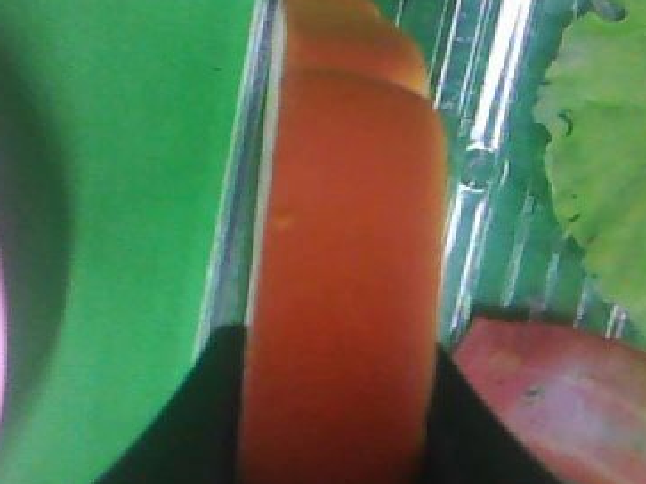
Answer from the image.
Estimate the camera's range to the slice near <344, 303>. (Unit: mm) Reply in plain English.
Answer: The estimated depth of the slice near <344, 303> from the camera is 85 millimeters.
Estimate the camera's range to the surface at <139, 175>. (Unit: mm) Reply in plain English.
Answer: The estimated depth of the surface at <139, 175> from the camera is 214 millimeters.
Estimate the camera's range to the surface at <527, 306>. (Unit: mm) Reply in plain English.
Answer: The estimated depth of the surface at <527, 306> from the camera is 243 millimeters.
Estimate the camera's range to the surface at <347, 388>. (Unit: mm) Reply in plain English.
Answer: The estimated depth of the surface at <347, 388> from the camera is 85 millimeters.
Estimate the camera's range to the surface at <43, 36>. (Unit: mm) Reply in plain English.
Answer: The estimated depth of the surface at <43, 36> from the camera is 201 millimeters.
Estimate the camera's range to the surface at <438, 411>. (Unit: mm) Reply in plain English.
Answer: The estimated depth of the surface at <438, 411> from the camera is 96 millimeters.
